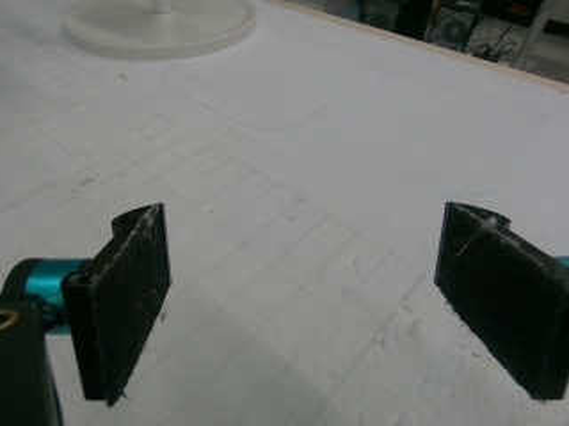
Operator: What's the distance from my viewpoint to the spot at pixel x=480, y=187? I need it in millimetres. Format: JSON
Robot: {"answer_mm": 242}
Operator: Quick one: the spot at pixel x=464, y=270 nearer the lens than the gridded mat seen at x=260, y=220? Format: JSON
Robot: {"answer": true}
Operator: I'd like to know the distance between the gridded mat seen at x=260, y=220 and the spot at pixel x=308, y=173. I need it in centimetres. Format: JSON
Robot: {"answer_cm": 5.2}
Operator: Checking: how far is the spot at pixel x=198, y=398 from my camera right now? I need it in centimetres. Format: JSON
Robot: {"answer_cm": 14.4}
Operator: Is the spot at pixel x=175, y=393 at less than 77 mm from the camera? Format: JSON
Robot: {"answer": false}
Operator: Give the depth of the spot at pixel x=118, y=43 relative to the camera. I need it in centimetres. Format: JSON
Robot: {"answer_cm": 35.4}
